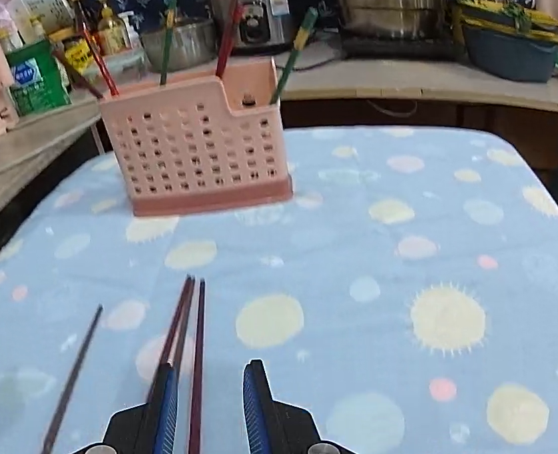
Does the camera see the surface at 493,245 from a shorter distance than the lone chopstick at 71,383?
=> No.
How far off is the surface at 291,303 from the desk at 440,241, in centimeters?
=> 15.7 centimeters.
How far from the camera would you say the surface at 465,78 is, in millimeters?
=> 727 millimeters.
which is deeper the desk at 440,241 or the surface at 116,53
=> The surface at 116,53.
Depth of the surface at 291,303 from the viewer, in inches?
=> 12.9 inches.
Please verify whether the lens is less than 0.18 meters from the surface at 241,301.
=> No.
